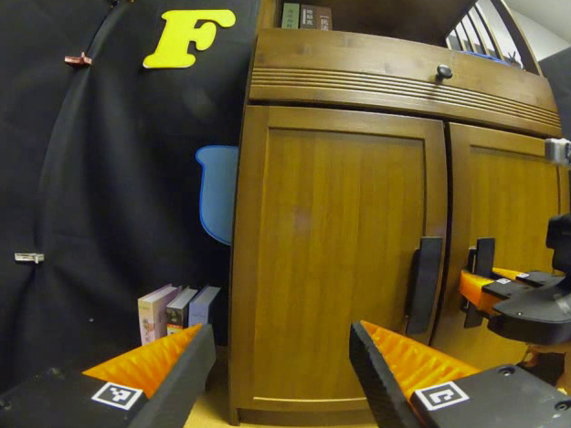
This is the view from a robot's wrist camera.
Looking through the camera, point (141, 303) is about 47.4 cm away.
The camera is separated from point (322, 16) by 60.2 cm.
Measured from the camera, point (502, 104) is 36.0 cm away.
For point (484, 165) versus point (216, 14), the deeper object is point (216, 14).
Out of point (286, 67) and point (216, 6), the one further from the camera is point (216, 6).
The Euclidean distance from point (216, 6) to point (216, 14) measures 5.7 cm.
